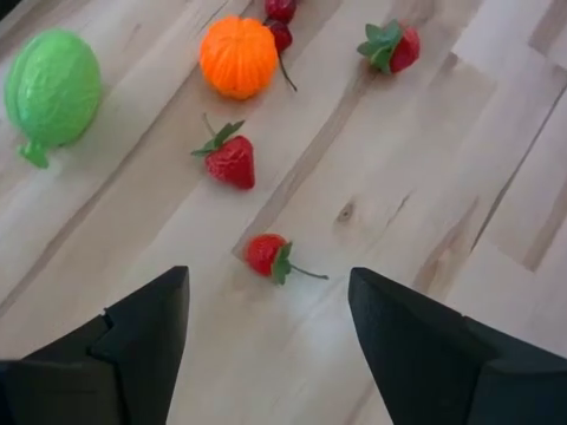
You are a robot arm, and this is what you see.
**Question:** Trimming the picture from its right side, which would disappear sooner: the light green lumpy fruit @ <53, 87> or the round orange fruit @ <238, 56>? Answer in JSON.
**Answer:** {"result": "the round orange fruit"}

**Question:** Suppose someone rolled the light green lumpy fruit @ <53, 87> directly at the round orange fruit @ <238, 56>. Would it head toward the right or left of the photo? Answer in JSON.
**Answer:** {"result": "right"}

